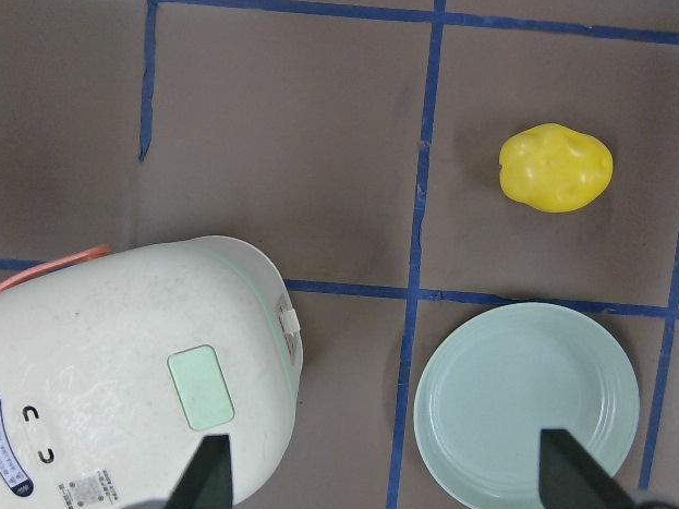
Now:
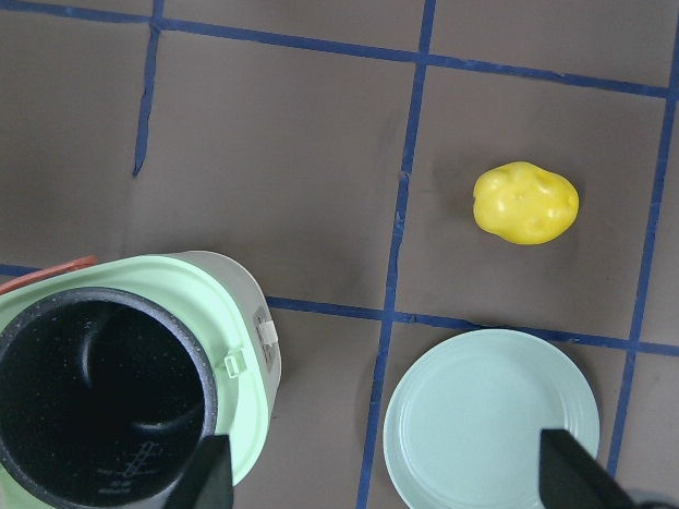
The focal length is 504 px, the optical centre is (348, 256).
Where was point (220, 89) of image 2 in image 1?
[225, 64]
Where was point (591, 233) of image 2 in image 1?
[625, 197]
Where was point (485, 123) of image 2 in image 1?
[508, 84]
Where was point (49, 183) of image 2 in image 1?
[53, 173]
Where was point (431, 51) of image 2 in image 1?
[447, 9]
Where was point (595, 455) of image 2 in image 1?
[634, 430]
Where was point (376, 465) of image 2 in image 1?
[407, 447]
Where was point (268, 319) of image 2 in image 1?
[289, 308]
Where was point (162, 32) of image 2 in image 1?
[160, 4]
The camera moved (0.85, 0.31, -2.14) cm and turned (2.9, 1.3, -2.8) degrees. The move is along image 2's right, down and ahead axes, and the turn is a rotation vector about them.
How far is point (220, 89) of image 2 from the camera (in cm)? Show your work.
Same point in image 1: (225, 64)
Lens distortion: small
With the camera's turn undone = (225, 64) rotated by (-2.9, -1.3, 2.8) degrees = (224, 86)
Shift in x = 224 - 220 = 4 px, too small to triangulate
Depth by eye ~ 45.9 cm
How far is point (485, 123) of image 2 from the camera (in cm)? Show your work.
Same point in image 1: (508, 84)
Lens distortion: small
With the camera's turn undone = (508, 84) rotated by (-2.9, -1.3, 2.8) degrees = (501, 121)
Shift in x = 501 - 485 = 16 px
Pixels from centre = 501 - 348 = 153 px
Depth = (focal length * move right - pixels from centre * move ahead) / shift = (504 * 0.85 - 153 * (-2.14)) / 16 = (428.4 - (-327.42)) / 16 = 755.82 / 16 = 47.2 cm
